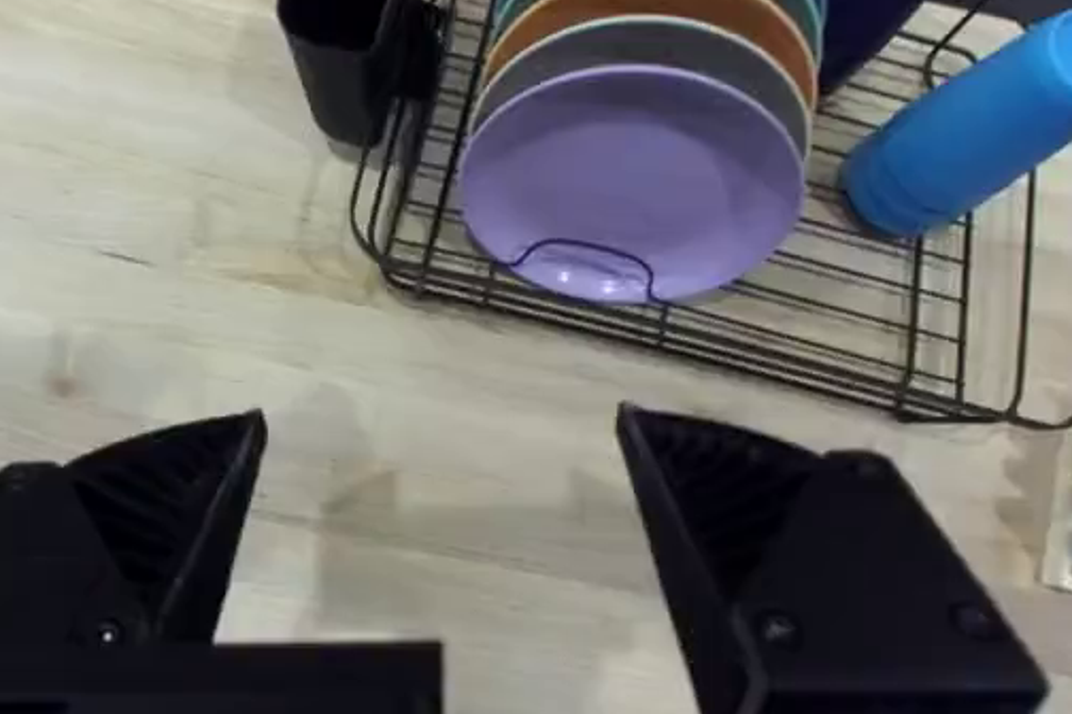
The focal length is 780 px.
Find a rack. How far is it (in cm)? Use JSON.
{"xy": [443, 270], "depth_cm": 47.5}
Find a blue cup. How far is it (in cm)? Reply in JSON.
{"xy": [973, 122], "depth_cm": 41.3}
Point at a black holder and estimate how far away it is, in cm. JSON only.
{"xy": [347, 60], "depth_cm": 37.5}
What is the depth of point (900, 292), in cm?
51.1
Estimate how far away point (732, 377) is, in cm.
48.6
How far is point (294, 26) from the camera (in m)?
0.395
